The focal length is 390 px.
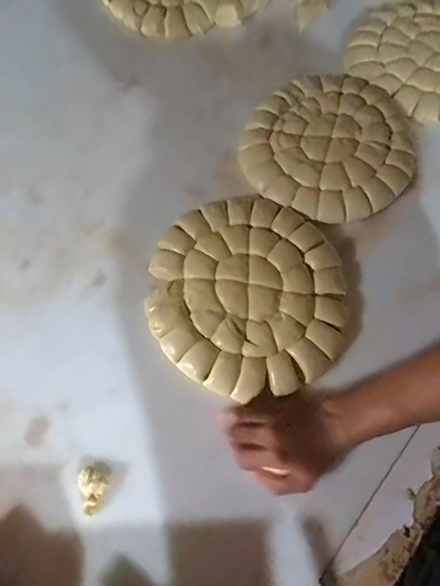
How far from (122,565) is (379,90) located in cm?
77.6

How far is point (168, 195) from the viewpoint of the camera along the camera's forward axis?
624 mm

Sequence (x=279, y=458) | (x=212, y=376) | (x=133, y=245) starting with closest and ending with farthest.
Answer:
1. (x=279, y=458)
2. (x=212, y=376)
3. (x=133, y=245)

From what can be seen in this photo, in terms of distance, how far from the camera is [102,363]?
1.759 ft

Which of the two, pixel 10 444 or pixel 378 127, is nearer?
pixel 10 444

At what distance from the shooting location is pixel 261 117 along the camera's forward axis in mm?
621

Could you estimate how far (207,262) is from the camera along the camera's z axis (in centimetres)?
54.3

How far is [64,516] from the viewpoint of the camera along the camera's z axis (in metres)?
0.467

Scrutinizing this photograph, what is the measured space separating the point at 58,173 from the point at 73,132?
0.075m

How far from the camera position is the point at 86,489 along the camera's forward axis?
1.529 feet

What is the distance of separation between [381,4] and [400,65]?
0.634ft

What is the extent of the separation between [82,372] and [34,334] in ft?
0.295

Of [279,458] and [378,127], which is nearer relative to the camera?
[279,458]

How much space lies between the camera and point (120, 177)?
628 mm

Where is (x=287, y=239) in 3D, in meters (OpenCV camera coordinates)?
(0.097, -0.078, 0.557)

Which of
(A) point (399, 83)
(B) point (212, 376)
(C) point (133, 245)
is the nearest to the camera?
(B) point (212, 376)

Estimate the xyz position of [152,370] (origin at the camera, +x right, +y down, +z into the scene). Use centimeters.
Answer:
(-9.4, 10.7, 53.4)

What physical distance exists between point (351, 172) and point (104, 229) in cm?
38.8

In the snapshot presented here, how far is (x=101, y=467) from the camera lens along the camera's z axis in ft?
1.560

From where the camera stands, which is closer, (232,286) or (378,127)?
(232,286)

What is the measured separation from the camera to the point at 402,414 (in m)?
0.423

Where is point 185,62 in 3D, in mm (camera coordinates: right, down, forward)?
(-62, -417, 684)

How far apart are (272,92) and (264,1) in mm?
225
